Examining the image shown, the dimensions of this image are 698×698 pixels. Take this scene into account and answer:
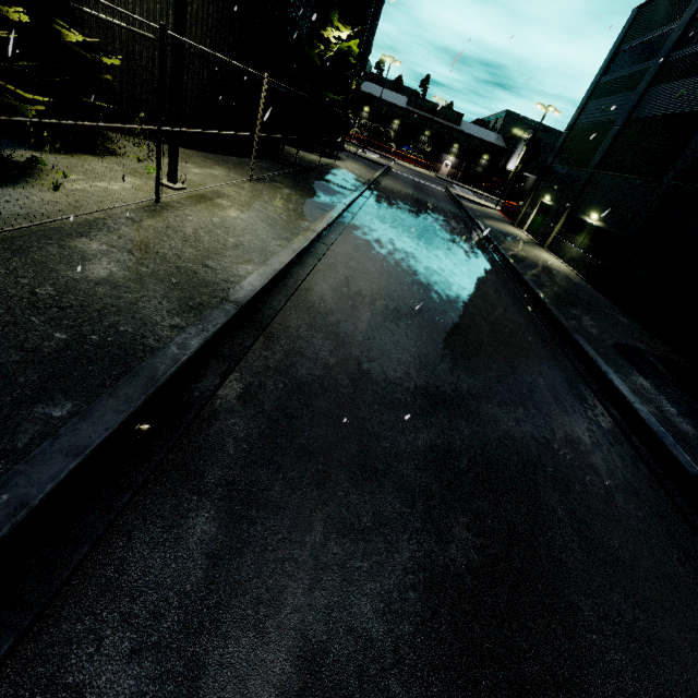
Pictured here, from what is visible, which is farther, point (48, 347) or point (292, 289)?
point (292, 289)

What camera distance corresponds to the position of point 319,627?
2512mm

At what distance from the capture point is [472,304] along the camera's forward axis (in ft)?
31.5

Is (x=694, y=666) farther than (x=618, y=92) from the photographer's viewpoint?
No

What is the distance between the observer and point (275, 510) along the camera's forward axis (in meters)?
3.11

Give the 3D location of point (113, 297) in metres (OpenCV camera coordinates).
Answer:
(-3.46, -0.76, 5.14)

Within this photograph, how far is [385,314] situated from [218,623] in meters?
5.75

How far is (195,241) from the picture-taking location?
7438 mm

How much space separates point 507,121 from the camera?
7900cm

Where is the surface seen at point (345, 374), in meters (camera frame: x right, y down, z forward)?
(-0.06, 0.37, 5.09)

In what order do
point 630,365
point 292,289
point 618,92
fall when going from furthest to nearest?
point 618,92
point 630,365
point 292,289

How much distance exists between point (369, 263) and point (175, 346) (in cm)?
661

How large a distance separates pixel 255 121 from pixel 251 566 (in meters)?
17.6

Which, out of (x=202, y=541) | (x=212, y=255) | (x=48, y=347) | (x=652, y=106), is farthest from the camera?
(x=652, y=106)

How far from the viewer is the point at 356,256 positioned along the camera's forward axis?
972 centimetres

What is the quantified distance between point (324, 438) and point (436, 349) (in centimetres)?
351

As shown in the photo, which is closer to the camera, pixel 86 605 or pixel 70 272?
pixel 86 605

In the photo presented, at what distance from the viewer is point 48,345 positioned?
4039mm

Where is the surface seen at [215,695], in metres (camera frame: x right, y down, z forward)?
(-0.79, 2.06, 2.08)

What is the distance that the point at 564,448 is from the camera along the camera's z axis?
5.36 metres

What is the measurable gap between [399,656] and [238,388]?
2.93 meters

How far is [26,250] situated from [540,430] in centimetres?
805

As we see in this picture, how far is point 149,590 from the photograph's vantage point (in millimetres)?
2373
